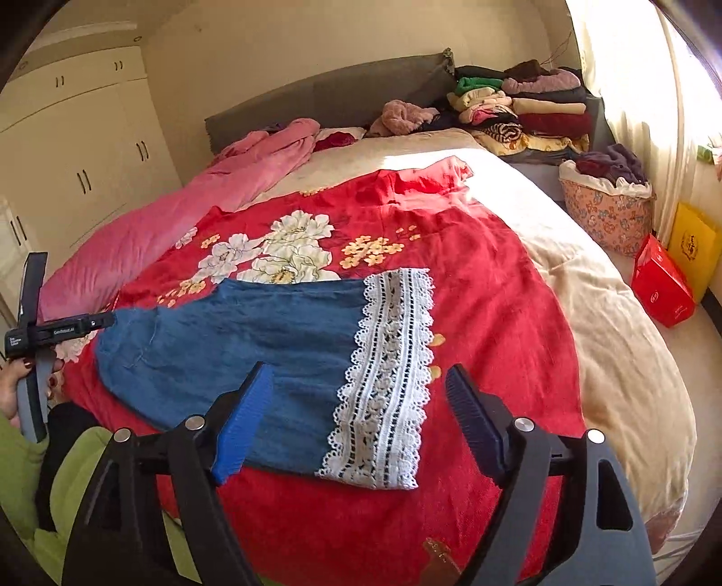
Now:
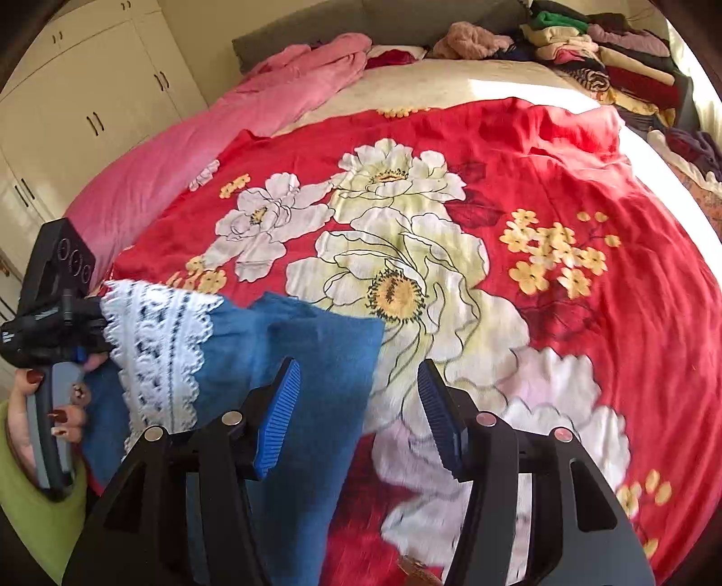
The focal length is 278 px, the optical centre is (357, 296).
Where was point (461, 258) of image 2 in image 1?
[317, 260]
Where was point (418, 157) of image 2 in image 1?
[313, 218]
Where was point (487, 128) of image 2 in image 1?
[360, 194]
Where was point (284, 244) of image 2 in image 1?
[236, 265]
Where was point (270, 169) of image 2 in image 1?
[231, 231]
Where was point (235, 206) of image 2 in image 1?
[210, 253]
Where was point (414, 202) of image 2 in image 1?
[303, 241]
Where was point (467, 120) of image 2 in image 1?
[347, 192]
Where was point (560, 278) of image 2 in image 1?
[366, 259]
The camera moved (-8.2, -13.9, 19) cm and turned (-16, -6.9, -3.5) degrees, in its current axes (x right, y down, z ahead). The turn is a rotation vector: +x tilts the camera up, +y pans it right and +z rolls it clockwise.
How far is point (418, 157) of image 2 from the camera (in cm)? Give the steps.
Match in image 1: (313, 218)
Lens distortion: too large to triangulate
Estimated depth ≈ 28.5 cm
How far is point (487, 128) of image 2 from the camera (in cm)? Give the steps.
Match in image 1: (360, 194)
Lens distortion: too large to triangulate
Estimated depth ≈ 27.9 cm
